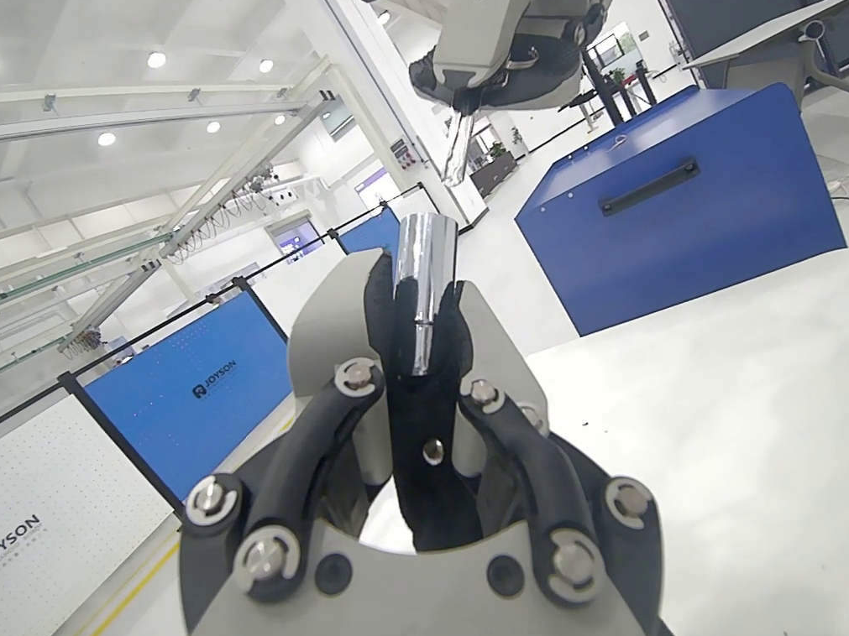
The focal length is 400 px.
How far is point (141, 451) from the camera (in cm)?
289.0
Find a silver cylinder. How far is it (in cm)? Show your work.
Position in the image: (427, 237)
Opposite edges: (415, 375), (430, 213)
Size in pixels = √((430 - 415)² + (375 - 213)²) = 163 px
Actual size ≈ 5.0 cm
Depth = focal length · actual size / size in pixels = 400 · 5.0 / 163 = 12.3 cm
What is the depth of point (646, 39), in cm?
461.6
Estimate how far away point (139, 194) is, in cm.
558.3
